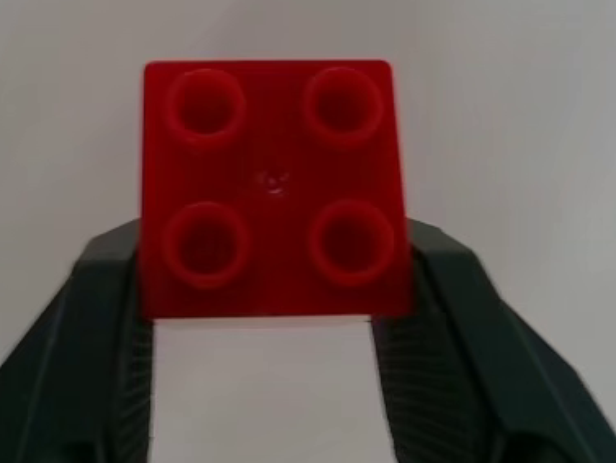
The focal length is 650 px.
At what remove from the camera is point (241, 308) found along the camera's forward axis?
0.244ft

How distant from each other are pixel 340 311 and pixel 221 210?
18 millimetres

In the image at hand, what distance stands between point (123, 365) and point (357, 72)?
0.04 m

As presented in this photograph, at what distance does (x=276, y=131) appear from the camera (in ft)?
0.25

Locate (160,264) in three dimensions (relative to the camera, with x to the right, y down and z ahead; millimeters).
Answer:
(-17, 4, 74)

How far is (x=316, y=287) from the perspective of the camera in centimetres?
7.6

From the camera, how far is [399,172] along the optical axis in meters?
0.08

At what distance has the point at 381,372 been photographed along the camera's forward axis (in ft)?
0.30

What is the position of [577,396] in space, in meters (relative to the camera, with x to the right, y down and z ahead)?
(0.026, 0.016, 0.067)

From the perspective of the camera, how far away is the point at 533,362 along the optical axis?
0.220 feet

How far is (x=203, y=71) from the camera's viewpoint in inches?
2.97

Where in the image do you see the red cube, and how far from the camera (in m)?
[270,187], 0.077 m

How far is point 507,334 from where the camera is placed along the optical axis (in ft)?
0.23
